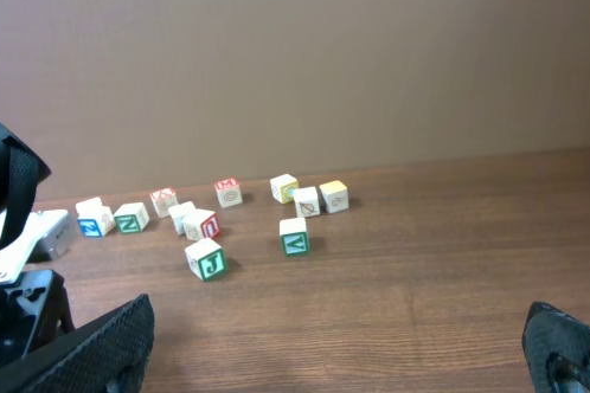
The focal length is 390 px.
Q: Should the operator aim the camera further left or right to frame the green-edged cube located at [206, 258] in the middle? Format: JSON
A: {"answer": "left"}
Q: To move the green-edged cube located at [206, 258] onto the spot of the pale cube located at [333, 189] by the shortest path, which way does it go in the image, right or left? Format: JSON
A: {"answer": "right"}
